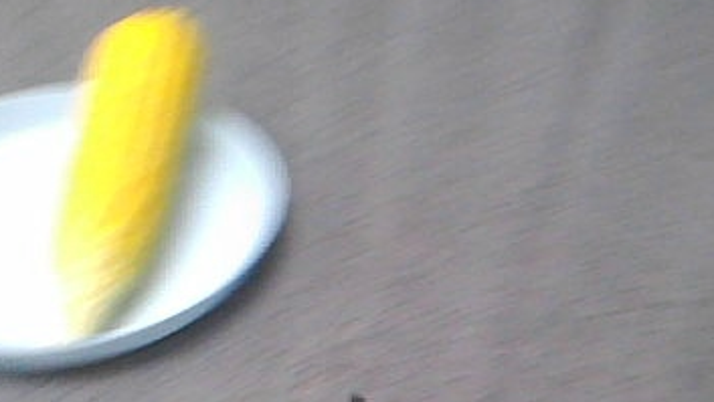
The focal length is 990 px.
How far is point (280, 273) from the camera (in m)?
0.45
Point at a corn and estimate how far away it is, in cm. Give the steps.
Position in the image: (142, 75)
Edge pixels: (71, 163), (177, 180)
Span in pixels = sqrt((177 - 71)^2 + (180 - 163)^2) = 107 px
Real span ≈ 4.7 cm
Distance = focal length * real span / span in pixels = 990 * 4.7 / 107 = 43.5 cm
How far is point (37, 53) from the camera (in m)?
0.59
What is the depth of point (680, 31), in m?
0.65
